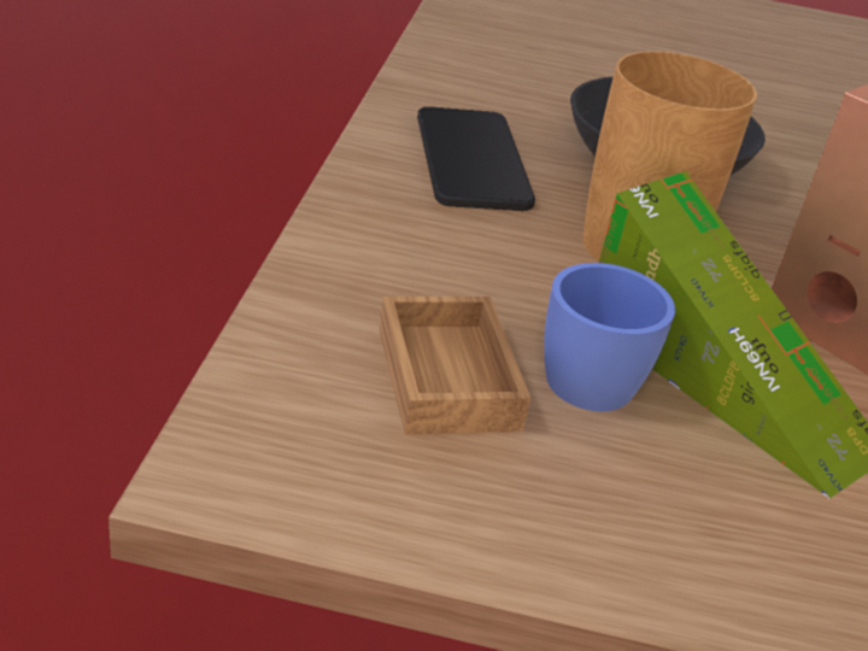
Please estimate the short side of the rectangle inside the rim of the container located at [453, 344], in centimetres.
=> 5.1
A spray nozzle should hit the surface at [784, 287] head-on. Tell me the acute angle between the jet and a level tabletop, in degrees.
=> 0
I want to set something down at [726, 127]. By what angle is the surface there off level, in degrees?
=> 90
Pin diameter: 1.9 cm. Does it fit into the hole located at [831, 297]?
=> yes
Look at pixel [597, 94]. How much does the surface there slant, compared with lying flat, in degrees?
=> 64
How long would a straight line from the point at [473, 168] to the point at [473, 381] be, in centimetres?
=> 24.1
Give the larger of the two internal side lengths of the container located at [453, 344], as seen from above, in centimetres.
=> 7.9
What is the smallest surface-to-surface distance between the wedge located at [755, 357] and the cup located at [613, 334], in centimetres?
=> 0.9
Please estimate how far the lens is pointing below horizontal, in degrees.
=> 35
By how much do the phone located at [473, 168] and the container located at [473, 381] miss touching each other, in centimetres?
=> 13.9
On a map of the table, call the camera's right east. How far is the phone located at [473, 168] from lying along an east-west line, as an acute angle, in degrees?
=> 84
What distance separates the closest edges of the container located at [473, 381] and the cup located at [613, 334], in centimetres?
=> 1.9
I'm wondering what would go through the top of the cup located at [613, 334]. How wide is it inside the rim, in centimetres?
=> 5.7
